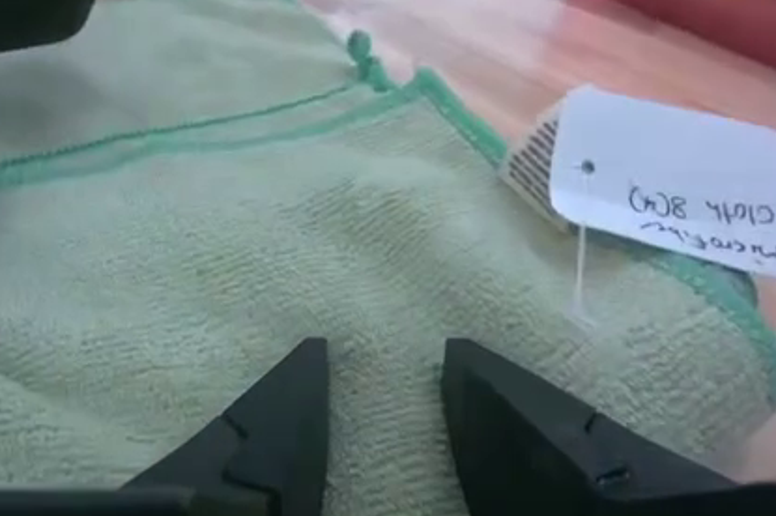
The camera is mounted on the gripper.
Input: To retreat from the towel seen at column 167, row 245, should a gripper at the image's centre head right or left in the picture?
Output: right
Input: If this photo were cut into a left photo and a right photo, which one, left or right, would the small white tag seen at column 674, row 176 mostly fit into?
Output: right
